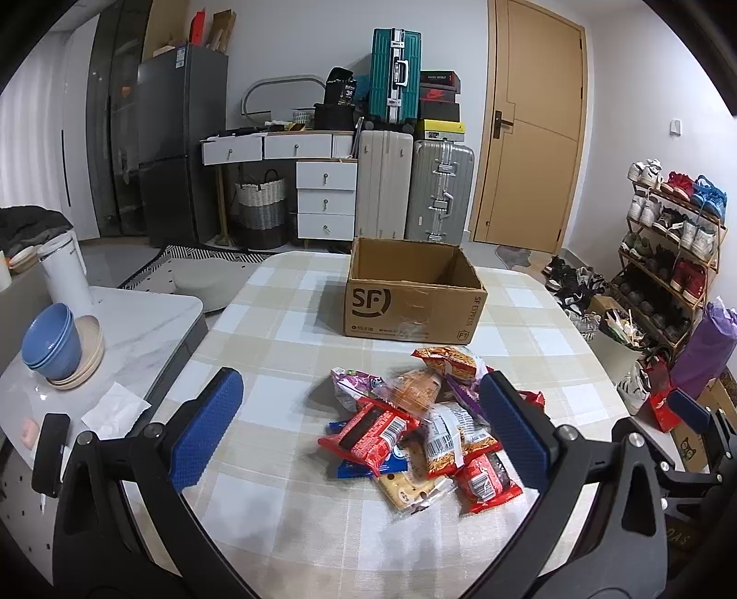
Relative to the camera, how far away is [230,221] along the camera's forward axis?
6.616 ft

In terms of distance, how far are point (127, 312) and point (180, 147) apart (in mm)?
1601

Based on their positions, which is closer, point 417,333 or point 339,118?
point 417,333

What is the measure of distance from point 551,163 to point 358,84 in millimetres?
1878

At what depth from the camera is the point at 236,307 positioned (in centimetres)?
51.2

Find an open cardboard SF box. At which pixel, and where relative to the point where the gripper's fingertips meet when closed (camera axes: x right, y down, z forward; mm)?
(412, 295), offset (78, -25, 284)

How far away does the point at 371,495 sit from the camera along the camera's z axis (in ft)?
0.791

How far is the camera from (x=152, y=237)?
1963mm

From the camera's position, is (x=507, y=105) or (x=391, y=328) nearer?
(x=391, y=328)

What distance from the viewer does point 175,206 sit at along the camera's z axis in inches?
70.66

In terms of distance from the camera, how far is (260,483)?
239 mm

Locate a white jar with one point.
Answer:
(65, 272)

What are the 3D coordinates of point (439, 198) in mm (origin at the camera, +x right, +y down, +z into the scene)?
(508, -582, 1708)

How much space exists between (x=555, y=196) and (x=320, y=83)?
2362 mm

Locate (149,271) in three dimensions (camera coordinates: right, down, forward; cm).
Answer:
(-154.5, -12.8, 166.3)

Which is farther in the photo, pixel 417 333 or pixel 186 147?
pixel 186 147

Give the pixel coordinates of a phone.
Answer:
(51, 454)

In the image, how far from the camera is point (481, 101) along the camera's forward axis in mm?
1826

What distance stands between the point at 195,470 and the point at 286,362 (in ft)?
1.160

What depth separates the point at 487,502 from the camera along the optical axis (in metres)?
0.211
